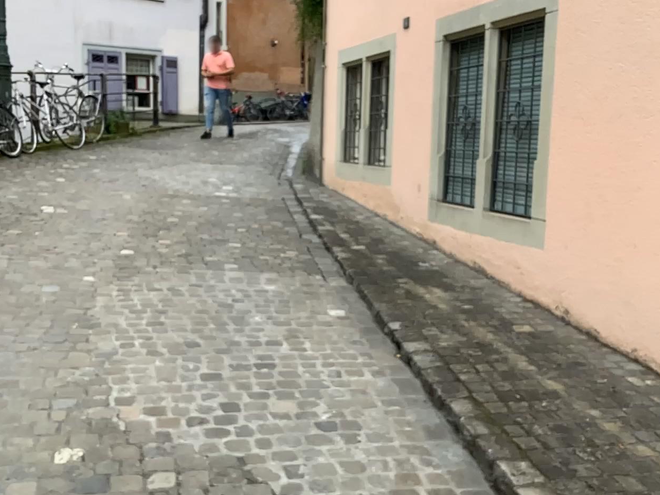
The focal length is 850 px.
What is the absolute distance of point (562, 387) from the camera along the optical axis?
3497 millimetres

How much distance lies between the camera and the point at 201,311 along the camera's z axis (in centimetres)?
445

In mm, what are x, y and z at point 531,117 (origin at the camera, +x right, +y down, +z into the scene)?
(1116, -722, 4738)

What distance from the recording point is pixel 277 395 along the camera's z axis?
344cm

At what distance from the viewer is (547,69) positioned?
14.6ft

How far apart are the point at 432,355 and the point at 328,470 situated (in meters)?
1.15

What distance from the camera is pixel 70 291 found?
461cm

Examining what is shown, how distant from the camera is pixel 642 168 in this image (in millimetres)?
3695

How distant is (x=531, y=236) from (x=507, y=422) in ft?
5.74

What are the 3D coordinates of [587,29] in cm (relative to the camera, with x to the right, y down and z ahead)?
(123, -104, 408)

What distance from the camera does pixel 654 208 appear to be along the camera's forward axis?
362cm

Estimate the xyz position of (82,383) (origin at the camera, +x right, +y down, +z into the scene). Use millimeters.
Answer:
(-985, 541, 3398)

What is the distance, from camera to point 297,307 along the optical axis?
15.2 ft

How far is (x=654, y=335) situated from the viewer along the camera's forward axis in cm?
363

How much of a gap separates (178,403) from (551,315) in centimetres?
213
